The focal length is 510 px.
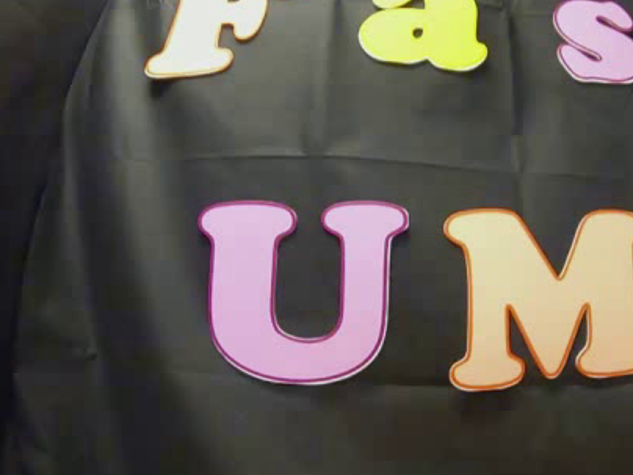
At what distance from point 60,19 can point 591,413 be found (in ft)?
3.83

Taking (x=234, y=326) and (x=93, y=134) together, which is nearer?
(x=234, y=326)

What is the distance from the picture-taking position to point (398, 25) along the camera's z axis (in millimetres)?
786

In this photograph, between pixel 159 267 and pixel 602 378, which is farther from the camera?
pixel 159 267

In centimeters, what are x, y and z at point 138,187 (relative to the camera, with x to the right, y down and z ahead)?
(-28.6, -9.2, 75.6)

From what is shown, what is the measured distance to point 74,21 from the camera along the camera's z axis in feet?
2.59

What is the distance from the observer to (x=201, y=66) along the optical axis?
79.7 centimetres

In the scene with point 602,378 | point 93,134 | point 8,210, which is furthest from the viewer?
point 93,134

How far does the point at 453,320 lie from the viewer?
0.65 metres

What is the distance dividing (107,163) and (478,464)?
78.8cm

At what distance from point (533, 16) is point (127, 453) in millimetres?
1105

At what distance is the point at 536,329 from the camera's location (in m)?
0.63

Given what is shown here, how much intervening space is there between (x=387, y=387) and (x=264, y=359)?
7.01 inches

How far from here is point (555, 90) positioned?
0.73m

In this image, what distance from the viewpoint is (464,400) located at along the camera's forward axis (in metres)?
0.63

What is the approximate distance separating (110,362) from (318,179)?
458mm

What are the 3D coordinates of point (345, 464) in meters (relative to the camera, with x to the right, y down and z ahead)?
(0.035, 0.363, 0.630)

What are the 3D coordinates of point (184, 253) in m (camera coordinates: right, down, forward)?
(-0.199, 0.025, 0.722)

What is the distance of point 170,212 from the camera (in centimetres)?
73.8

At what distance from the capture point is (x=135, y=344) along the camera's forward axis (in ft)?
2.33

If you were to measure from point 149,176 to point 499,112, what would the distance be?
56.9 cm

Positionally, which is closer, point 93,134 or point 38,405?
point 38,405

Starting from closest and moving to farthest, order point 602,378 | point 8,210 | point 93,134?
point 602,378 → point 8,210 → point 93,134
